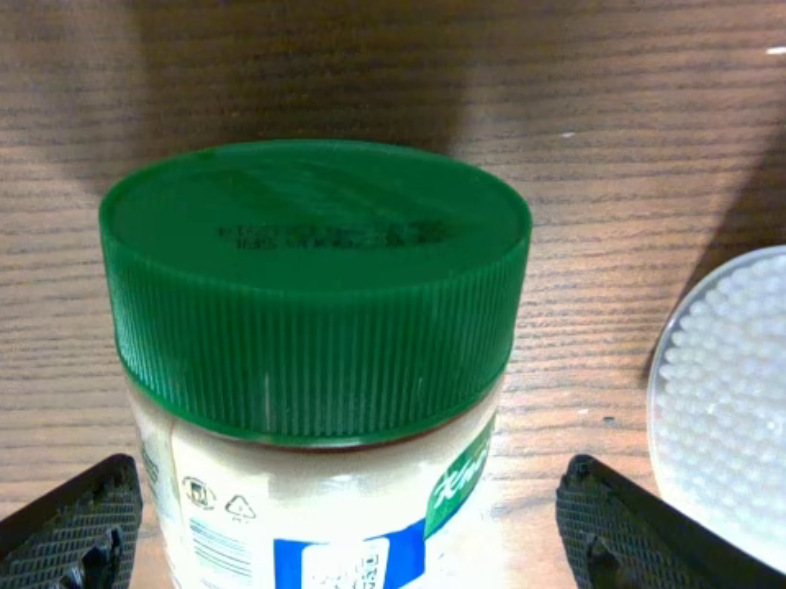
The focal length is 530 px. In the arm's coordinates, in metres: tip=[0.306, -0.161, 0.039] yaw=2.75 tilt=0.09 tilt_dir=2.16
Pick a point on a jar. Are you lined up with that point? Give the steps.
Jar: at (310, 328)
Where the gripper would land: (342, 483)
Offset right in the image ≈ -0.005 m
Offset up in the image ≈ 0.043 m
Image right, in the arm's axes = (cos(yaw), sin(yaw)) = (cos(2.75), sin(2.75)) = (-0.924, 0.382)
Image up, in the arm's axes = (-sin(yaw), cos(yaw)) = (-0.382, -0.924)
Move = offset right · image right + offset up · image up = -0.005 · (-0.924, 0.382) + 0.043 · (-0.382, -0.924) = (-0.012, -0.042) m
New position = tip + move = (0.306, -0.161) + (-0.012, -0.042) = (0.294, -0.203) m
Distance to move = √((-0.012)² + (-0.042)²) = 0.044 m
Lined up (within 0.02 m)? 0.044 ≥ 0.02, so no
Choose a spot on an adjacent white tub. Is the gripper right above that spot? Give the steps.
Adjacent white tub: at (780, 408)
Where the gripper would land: (342, 483)
Offset right in the image ≈ 0.092 m
Offset up in the image ≈ 0.003 m
Image right, in the arm's axes = (cos(yaw), sin(yaw)) = (cos(2.75), sin(2.75)) = (-0.924, 0.382)
Image up, in the arm's axes = (-sin(yaw), cos(yaw)) = (-0.382, -0.924)
Move = offset right · image right + offset up · image up = 0.092 · (-0.924, 0.382) + 0.003 · (-0.382, -0.924) = (-0.086, 0.032) m
New position = tip + move = (0.306, -0.161) + (-0.086, 0.032) = (0.220, -0.129) m
Distance to move = √((-0.086)² + 0.032²) = 0.092 m
Lined up (within 0.02 m)? 0.092 ≥ 0.02, so no
